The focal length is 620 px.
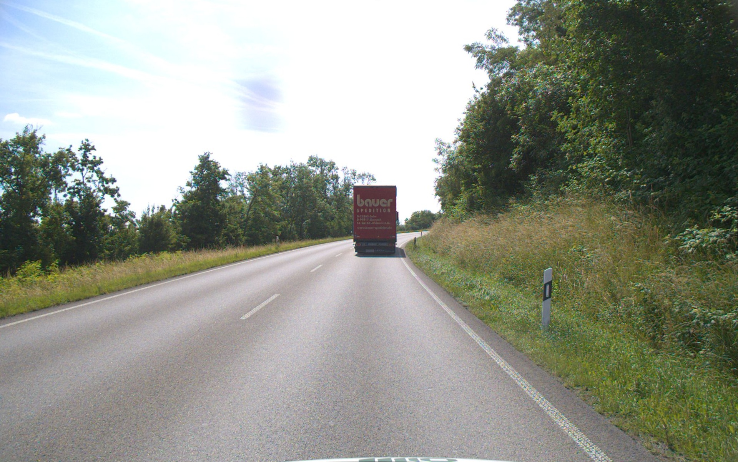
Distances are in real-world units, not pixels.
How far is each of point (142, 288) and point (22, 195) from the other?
86.6ft

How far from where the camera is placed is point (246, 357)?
24.7 ft

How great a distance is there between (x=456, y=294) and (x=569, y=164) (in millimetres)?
11565

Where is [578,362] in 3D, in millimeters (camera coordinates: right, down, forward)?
(2354, 1485, 7189)

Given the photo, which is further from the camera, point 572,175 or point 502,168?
point 502,168

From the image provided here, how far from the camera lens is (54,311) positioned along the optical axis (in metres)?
12.1

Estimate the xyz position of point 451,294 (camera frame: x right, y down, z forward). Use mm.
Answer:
(1830, 1527, 14768)

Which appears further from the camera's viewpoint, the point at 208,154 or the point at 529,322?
the point at 208,154

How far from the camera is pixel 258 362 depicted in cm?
722

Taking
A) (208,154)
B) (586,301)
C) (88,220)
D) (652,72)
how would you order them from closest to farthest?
(586,301)
(652,72)
(88,220)
(208,154)

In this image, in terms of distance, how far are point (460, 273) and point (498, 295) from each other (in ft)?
20.3

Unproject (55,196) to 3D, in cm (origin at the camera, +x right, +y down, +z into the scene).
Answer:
(-2303, -210, 4473)

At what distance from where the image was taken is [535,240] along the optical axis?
17.6 meters

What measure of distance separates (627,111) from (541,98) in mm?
7924

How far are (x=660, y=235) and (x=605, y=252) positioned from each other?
2.88m

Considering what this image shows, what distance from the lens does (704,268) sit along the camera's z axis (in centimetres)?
894

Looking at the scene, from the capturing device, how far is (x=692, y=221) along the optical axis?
11.8 metres

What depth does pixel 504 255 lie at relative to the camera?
60.3ft

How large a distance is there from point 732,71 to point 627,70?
2229mm

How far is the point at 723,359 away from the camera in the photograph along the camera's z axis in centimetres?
708

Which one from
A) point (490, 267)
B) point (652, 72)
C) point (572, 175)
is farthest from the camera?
point (572, 175)

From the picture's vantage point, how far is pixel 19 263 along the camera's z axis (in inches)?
1393

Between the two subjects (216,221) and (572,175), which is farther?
(216,221)
